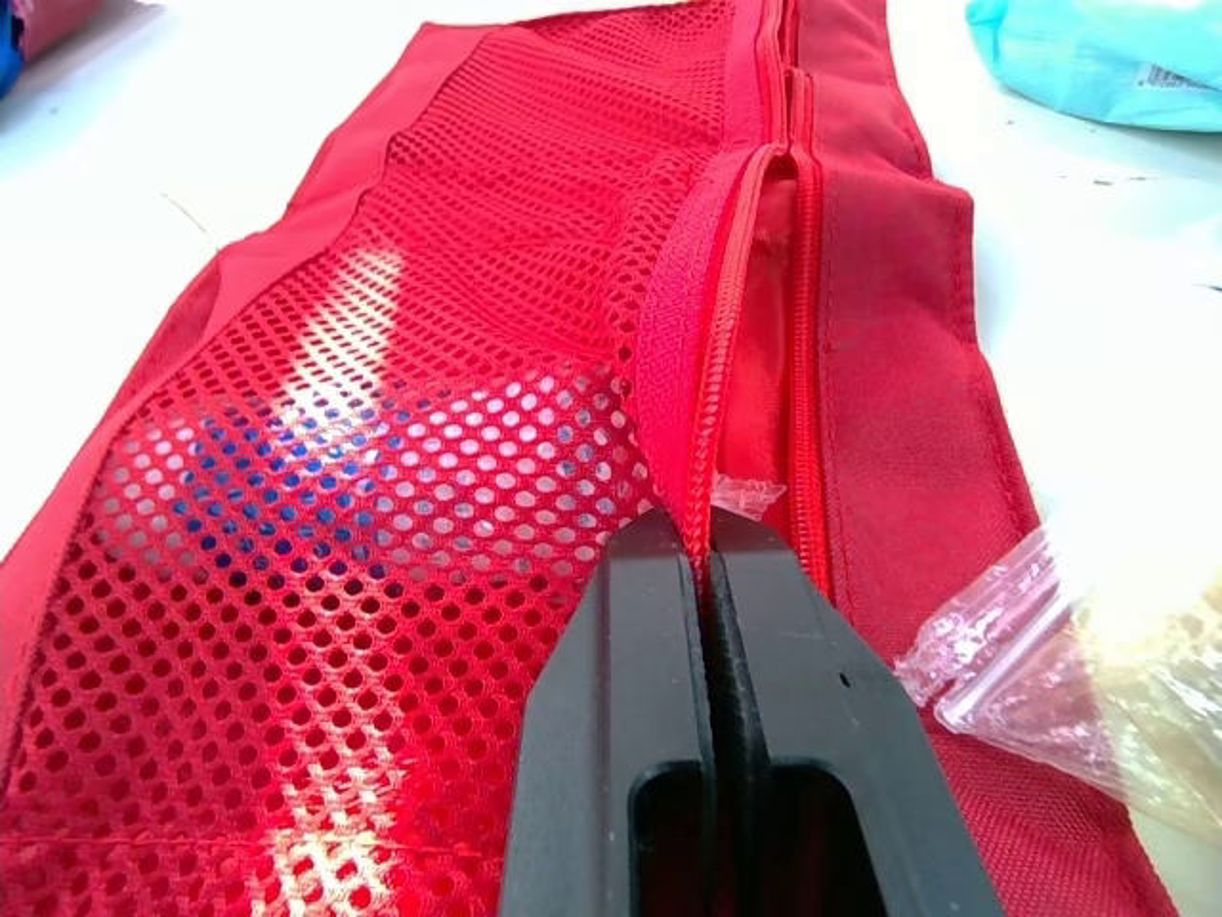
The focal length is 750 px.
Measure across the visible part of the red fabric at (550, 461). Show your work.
Actual size ≈ 17.6 cm
Edges: (40, 513), (999, 417)
Size in pixels = √((999 - 40)² + (513 - 417)²) = 964 px
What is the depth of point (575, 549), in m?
0.112
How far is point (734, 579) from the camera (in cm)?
7.2
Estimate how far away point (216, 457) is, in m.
0.129
